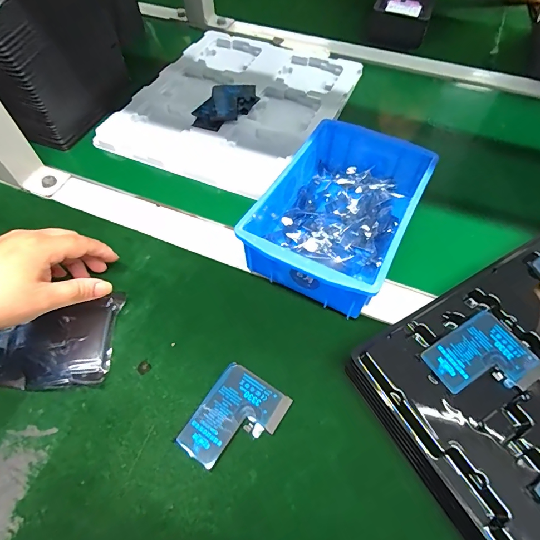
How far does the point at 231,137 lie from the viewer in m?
0.474

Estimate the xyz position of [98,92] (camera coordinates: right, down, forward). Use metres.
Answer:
(-0.248, -0.257, 0.511)

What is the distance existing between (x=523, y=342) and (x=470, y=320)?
42 millimetres

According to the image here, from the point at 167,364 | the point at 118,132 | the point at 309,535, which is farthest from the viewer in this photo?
the point at 118,132

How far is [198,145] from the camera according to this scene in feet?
1.544

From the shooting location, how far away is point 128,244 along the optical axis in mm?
379

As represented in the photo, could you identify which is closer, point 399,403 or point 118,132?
point 399,403

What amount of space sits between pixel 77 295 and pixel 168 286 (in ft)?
0.271

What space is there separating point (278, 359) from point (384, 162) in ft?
0.824

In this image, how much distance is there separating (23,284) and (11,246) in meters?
0.032

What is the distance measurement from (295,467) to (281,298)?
0.145 meters

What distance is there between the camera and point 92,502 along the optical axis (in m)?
0.255

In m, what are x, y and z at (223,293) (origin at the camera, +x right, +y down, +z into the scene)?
(-0.046, 0.023, 0.347)

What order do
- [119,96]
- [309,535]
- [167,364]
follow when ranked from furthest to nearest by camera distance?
[119,96] → [167,364] → [309,535]

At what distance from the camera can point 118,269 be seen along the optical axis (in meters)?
0.361

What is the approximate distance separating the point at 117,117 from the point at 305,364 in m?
0.419

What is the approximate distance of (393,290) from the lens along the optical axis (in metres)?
0.359

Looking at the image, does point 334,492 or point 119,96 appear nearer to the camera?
point 334,492

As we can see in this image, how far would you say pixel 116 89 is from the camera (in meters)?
0.535

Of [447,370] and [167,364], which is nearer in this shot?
[447,370]

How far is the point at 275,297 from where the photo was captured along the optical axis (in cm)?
34.6

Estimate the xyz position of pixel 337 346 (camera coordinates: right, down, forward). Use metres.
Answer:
(0.060, 0.067, 0.312)

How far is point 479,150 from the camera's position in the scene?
463mm
